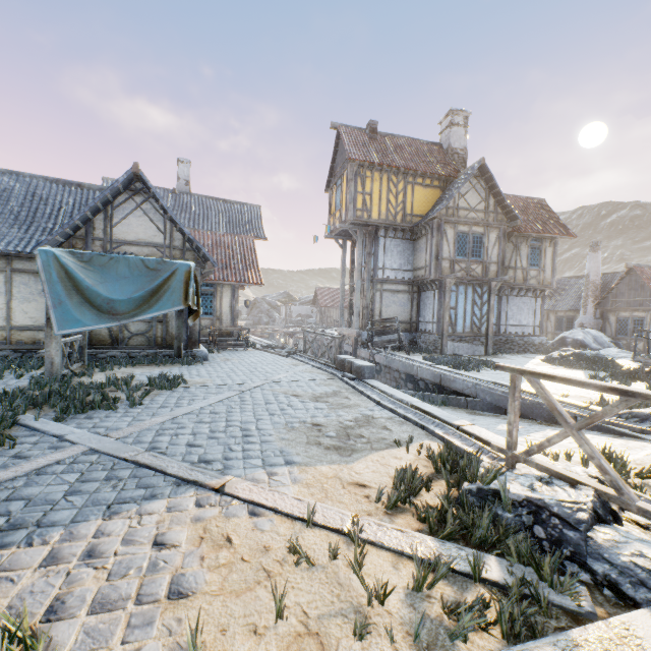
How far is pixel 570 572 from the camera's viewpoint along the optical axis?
2500 millimetres

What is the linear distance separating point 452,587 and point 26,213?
48.5ft

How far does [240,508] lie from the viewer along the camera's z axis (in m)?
3.15

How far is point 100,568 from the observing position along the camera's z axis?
7.77 ft

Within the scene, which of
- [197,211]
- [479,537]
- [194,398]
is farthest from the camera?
[197,211]

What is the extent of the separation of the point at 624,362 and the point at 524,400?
391 inches

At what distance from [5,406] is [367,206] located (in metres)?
16.3

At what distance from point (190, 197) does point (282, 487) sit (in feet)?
78.1

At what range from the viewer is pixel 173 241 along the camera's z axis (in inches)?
461

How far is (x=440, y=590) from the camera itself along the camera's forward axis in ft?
7.52

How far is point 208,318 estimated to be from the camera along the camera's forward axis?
1689 cm

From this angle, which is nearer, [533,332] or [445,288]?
[445,288]

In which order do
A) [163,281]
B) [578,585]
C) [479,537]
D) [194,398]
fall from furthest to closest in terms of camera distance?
[163,281] > [194,398] > [479,537] > [578,585]

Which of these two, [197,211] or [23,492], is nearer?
[23,492]

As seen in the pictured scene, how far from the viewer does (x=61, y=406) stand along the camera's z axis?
531 cm

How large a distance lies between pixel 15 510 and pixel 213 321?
1449 cm

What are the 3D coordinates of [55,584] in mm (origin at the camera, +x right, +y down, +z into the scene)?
(-1838, 1761, 2215)

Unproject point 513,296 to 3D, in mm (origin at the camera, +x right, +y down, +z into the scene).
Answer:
(11387, -1759, 19750)

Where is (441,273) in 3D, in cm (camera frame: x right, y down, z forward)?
(606, -273, 1694)

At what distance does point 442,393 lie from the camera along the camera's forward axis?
11.3 m

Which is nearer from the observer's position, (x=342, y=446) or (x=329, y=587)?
(x=329, y=587)

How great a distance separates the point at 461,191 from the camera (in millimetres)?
16969

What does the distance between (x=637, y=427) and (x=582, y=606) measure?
5228 millimetres
